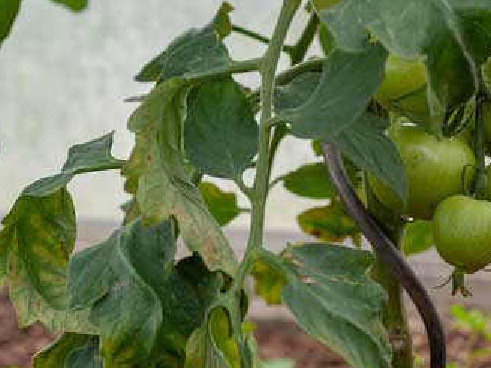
From the image, the width of the unripe green tomato at x=425, y=171 is estimated at 52 millimetres.
Taking depth into account, the unripe green tomato at x=425, y=171 and the tomato cluster at x=484, y=129 are 45 millimetres apart.
